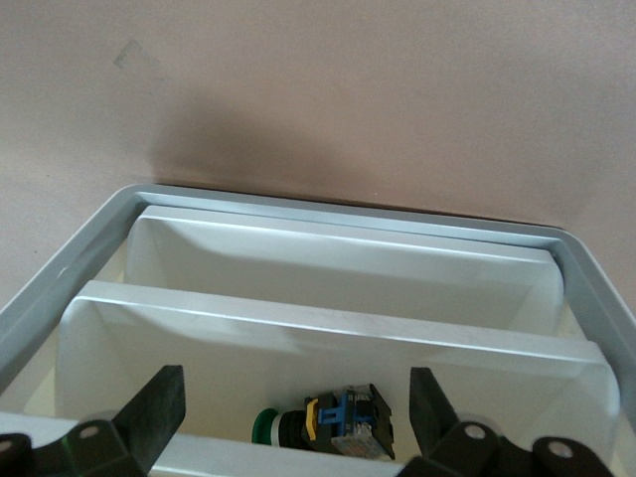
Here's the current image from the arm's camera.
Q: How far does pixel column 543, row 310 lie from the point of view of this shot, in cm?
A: 22.8 cm
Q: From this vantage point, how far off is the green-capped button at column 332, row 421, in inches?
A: 8.2 in
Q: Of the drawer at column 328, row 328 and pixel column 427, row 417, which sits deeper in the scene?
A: The drawer at column 328, row 328
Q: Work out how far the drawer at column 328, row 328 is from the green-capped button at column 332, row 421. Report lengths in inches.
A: 2.7 in
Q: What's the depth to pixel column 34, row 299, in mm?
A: 168 mm
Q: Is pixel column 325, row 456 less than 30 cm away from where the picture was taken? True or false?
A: True
